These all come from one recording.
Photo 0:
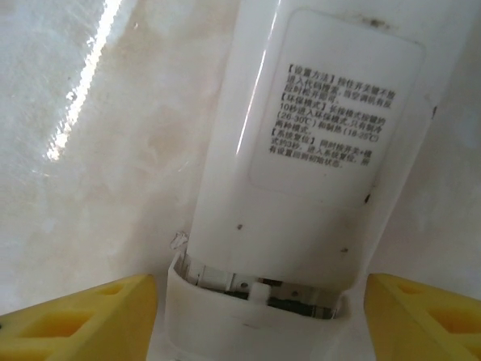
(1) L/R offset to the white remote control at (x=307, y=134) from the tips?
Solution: right: 1.1 cm
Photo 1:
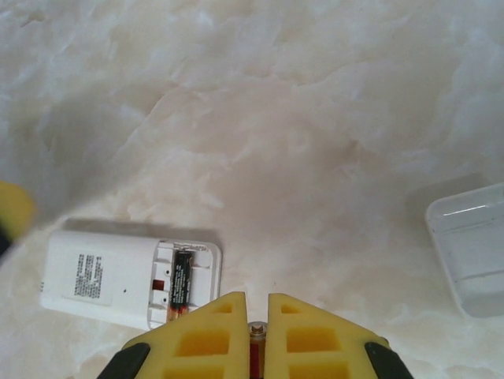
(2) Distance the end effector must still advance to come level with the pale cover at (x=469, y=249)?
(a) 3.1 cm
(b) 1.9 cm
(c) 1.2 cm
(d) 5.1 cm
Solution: d
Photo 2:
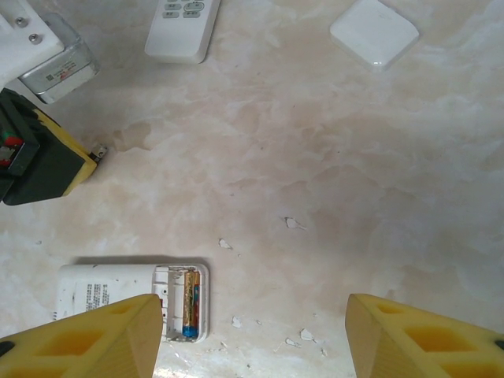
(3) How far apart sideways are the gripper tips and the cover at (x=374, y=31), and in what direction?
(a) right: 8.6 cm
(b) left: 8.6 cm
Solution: a
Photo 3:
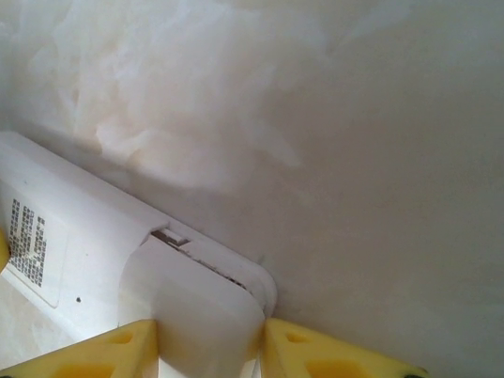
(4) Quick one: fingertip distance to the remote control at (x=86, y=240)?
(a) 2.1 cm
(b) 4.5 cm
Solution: b
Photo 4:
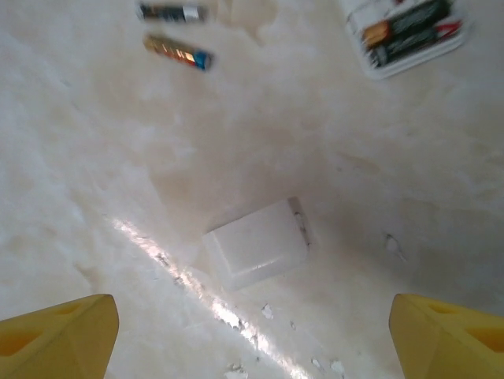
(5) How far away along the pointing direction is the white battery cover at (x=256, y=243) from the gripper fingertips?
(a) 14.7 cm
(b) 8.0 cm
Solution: b
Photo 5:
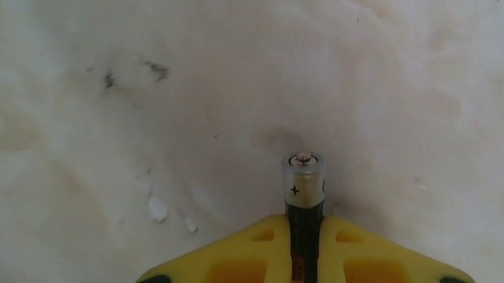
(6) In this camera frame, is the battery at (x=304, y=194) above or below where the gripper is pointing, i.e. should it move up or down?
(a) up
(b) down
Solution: a
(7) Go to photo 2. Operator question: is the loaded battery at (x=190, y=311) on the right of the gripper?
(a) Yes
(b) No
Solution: b
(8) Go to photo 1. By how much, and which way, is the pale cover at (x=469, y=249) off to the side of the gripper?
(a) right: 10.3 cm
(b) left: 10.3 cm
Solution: a
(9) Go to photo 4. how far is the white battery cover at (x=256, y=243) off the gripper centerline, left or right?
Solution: right: 0.2 cm
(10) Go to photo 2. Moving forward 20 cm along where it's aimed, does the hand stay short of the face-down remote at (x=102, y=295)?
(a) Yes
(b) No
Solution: b
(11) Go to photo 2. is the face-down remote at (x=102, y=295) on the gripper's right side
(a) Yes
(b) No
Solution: b
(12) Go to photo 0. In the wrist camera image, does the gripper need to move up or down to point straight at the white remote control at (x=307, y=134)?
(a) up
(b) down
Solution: a
